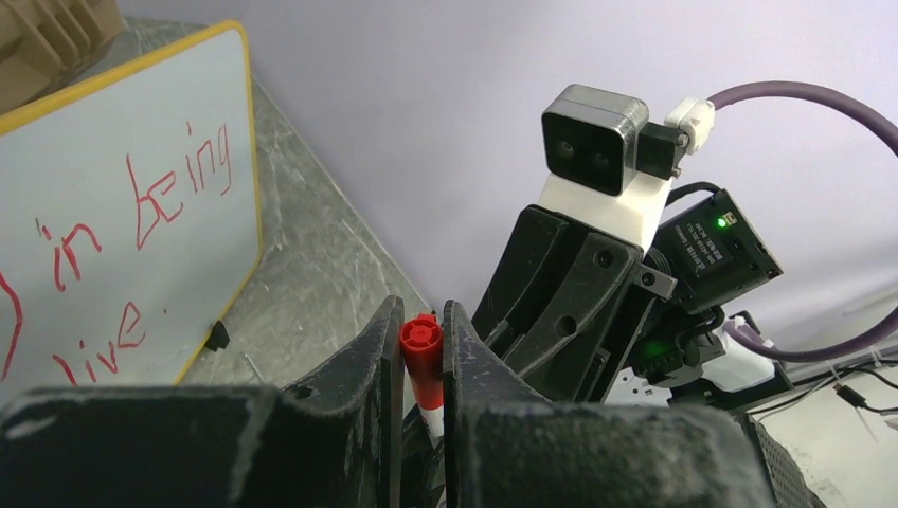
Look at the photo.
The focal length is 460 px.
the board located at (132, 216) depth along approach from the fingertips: 13.4 centimeters
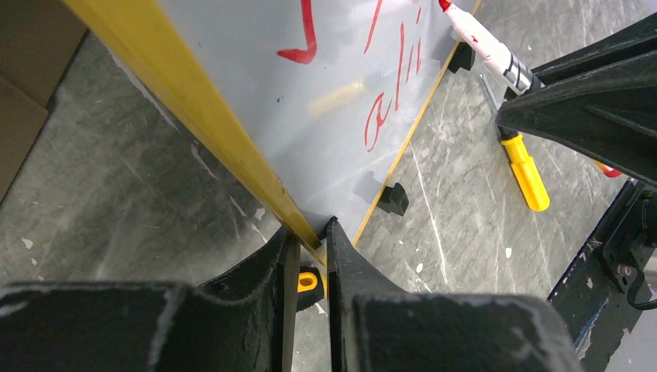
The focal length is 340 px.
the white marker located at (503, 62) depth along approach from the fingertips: 5.3 centimeters
